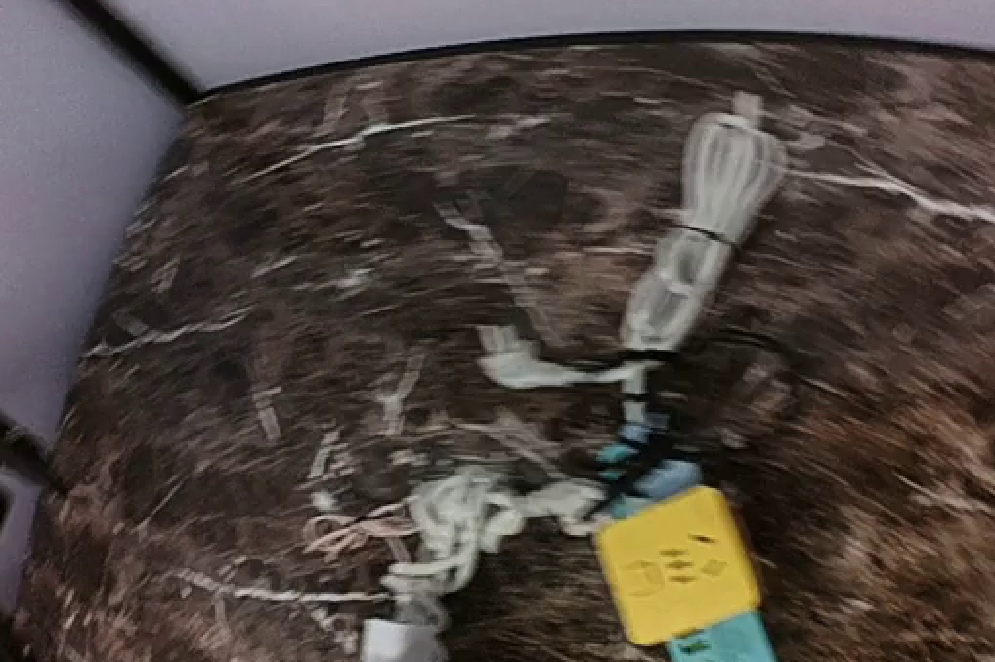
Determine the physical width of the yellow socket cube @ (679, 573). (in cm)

Approximately 6.3 centimetres.

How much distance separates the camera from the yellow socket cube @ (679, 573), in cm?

Approximately 28.5 centimetres.

